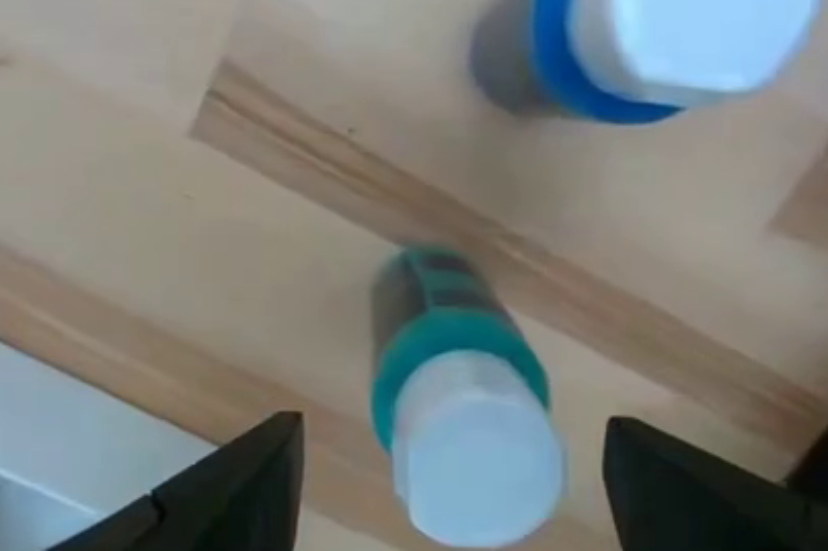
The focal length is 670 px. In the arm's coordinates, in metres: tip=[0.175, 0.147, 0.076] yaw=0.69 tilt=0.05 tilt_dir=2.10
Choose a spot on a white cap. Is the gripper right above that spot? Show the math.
White cap: pixel (477, 445)
Where the gripper would land: (458, 442)
Error right in the picture ≈ 0.002 m
Error up in the picture ≈ 0.004 m
Picture right, in the arm's axes = (cos(yaw), sin(yaw)) = (cos(0.69), sin(0.69)) = (0.771, 0.637)
Picture up, in the arm's axes = (-sin(yaw), cos(yaw)) = (-0.637, 0.771)
Move = error right × picture right + error up × picture up = 0.002 × (0.771, 0.637) + 0.004 × (-0.637, 0.771) = (-0.001, 0.004) m
Goal = tip + move = (0.175, 0.147) + (-0.001, 0.004) = (0.174, 0.151) m
Length of the move = √((-0.001)² + 0.004²) = 0.004 m
Lined up (within 0.02 m)? 0.004 < 0.02, so yes
